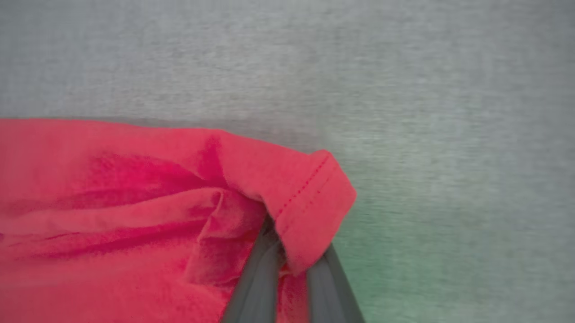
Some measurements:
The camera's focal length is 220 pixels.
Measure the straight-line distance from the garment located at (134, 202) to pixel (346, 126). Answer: Approximately 116 mm
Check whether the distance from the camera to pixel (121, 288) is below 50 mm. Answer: No
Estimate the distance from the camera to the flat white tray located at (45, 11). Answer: The camera can't see the flat white tray from here.
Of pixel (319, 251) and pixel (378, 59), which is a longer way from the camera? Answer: Pixel (378, 59)
